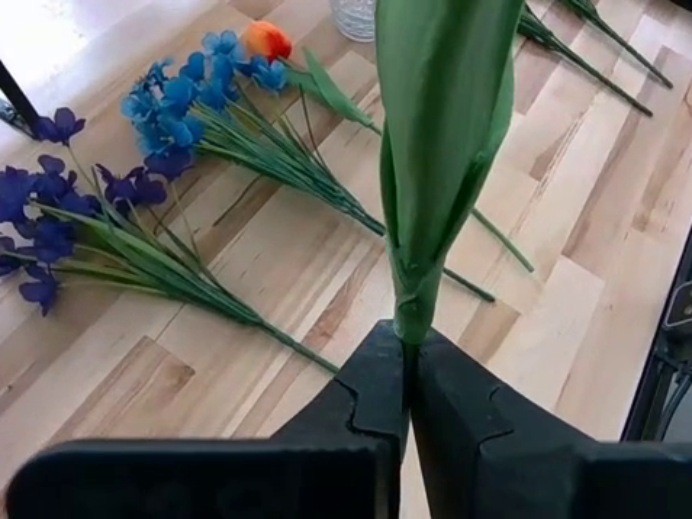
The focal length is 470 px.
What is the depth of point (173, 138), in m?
0.320
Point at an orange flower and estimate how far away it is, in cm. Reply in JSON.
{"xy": [264, 38], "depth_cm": 40.7}
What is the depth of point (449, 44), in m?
0.072
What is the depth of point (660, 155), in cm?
46.1
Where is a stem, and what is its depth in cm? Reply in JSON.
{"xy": [483, 219], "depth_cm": 39.4}
